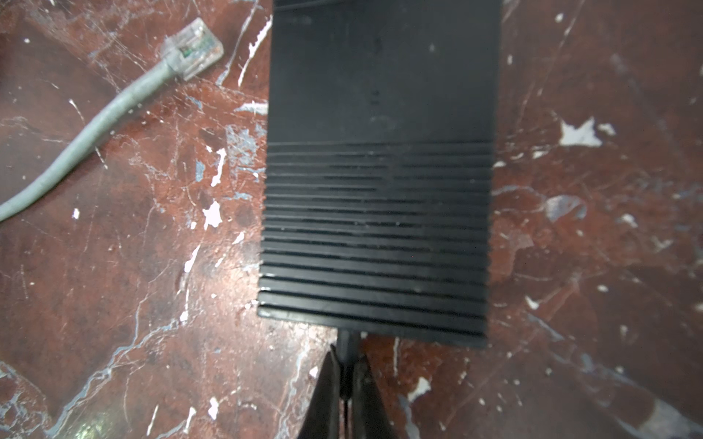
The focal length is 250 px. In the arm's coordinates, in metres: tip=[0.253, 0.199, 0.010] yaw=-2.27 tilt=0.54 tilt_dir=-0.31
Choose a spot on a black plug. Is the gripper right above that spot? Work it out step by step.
Black plug: pixel (348, 339)
Going straight down, the gripper lands at: (343, 356)
Gap right in the picture ≈ 0.005 m
Gap up in the picture ≈ 0.012 m
Picture right, in the arm's axes = (cos(yaw), sin(yaw)) = (cos(-2.27), sin(-2.27)) = (-0.644, -0.765)
Picture up, in the arm's axes = (-sin(yaw), cos(yaw)) = (0.765, -0.644)
Move = gap right × picture right + gap up × picture up = 0.005 × (-0.644, -0.765) + 0.012 × (0.765, -0.644) = (0.006, -0.012) m
Goal = tip + move = (0.253, 0.199) + (0.006, -0.012) = (0.259, 0.187) m
Distance to move = √(0.006² + (-0.012)²) = 0.013 m
Lined up (within 0.02 m)? 0.013 < 0.02, so yes
